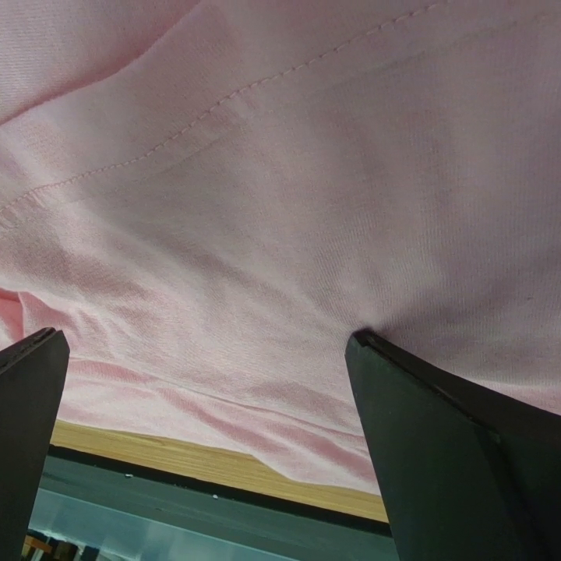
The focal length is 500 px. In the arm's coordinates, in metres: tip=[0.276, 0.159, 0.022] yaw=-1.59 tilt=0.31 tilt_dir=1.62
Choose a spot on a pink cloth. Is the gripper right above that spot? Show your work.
Pink cloth: pixel (202, 181)
Going straight down, the gripper lands at: (214, 314)
Error right in the image: about -0.003 m
Error up in the image: about 0.051 m
Image right, in the arm's axes = (cos(yaw), sin(yaw)) = (cos(-1.59), sin(-1.59)) = (-0.019, -1.000)
Image up, in the arm's axes = (-sin(yaw), cos(yaw)) = (1.000, -0.019)
Move = error right * image right + error up * image up = -0.003 * (-0.019, -1.000) + 0.051 * (1.000, -0.019) = (0.051, 0.002) m
Target = tip + move = (0.276, 0.159) + (0.051, 0.002) = (0.327, 0.161) m
Distance to move = sqrt(0.051^2 + 0.002^2) = 0.051 m
Lined up (within 0.02 m)? 0.051 >= 0.02, so no
